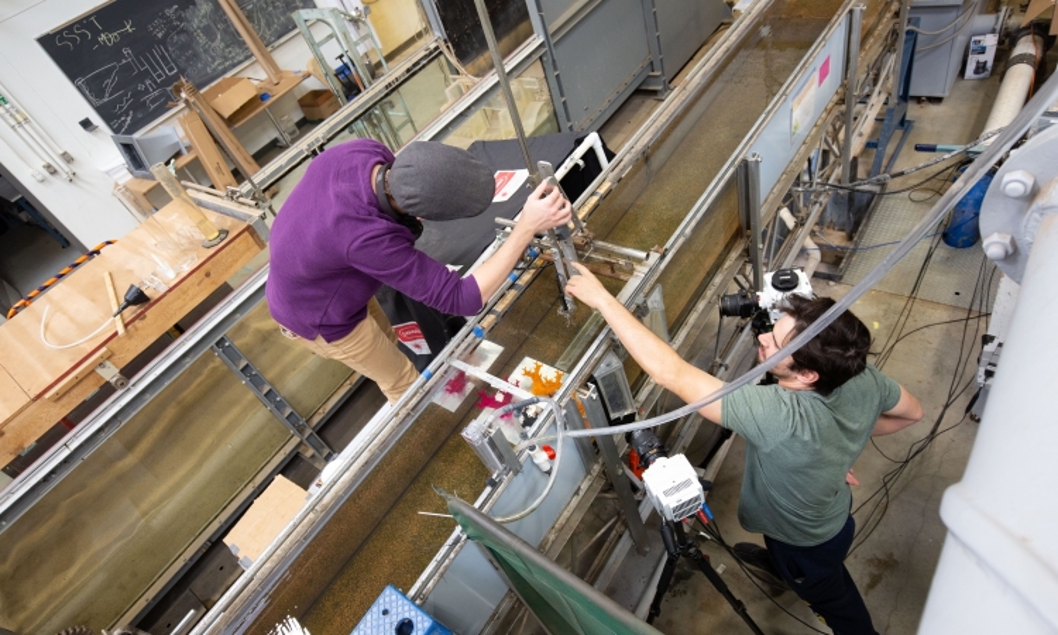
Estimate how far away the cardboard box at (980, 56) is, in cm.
430.1
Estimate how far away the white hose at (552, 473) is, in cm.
141.2
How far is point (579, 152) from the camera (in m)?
2.538
